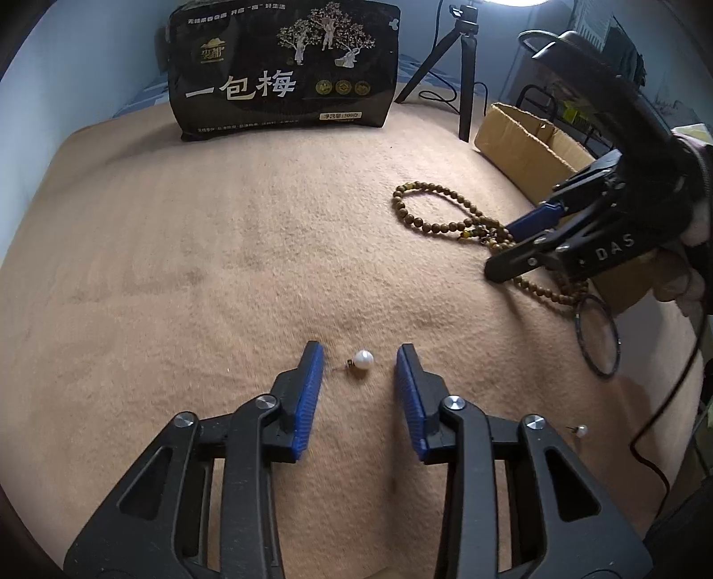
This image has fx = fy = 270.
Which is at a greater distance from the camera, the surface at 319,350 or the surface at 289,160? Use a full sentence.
Of the pair the surface at 319,350 and the surface at 289,160, the one farther out is the surface at 289,160.

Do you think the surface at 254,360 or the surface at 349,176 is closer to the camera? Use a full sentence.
Measured from the camera, the closer of the surface at 254,360 and the surface at 349,176 is the surface at 254,360.

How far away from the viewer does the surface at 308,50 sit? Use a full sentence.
The range from the camera to the surface at 308,50 is 0.195 m.

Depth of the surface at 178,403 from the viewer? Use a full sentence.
From the lens, the surface at 178,403 is about 0.095 m away.

